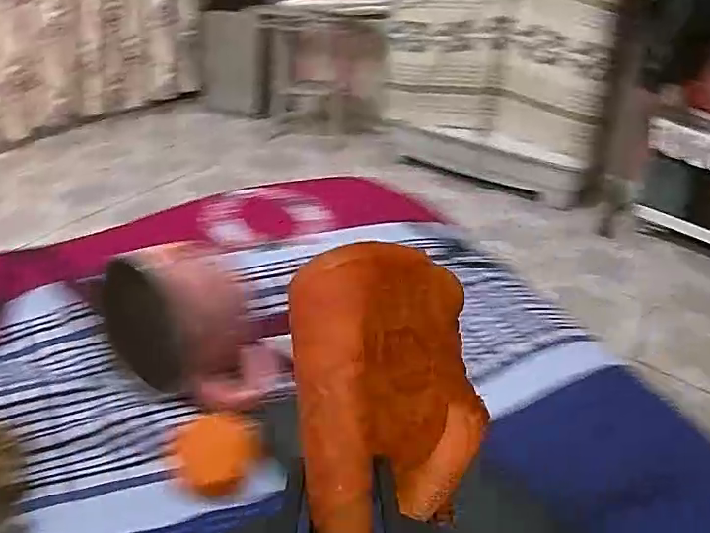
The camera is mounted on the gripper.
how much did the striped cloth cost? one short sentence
i can't tell its price from a photo.
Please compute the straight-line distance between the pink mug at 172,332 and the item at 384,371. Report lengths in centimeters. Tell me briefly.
About 20.4cm apart.
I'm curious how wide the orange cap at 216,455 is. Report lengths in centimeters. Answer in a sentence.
I'd put it at 3.9cm.
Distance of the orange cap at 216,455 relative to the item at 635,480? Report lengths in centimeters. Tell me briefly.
Around 21.0cm, point to point.
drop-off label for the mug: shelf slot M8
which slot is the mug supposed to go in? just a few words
shelf slot M8
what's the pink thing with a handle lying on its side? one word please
mug
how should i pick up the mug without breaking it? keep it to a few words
grip it gently, don't squeeze hard
